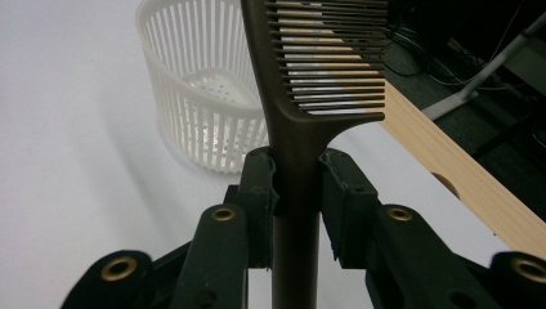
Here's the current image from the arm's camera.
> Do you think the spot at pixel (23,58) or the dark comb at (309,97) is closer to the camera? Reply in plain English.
Going with the dark comb at (309,97).
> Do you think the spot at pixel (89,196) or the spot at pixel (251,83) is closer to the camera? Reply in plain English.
Going with the spot at pixel (89,196).
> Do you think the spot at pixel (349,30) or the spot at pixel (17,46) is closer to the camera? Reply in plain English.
Going with the spot at pixel (349,30).
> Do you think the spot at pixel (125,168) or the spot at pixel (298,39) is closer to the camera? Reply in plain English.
Going with the spot at pixel (298,39).
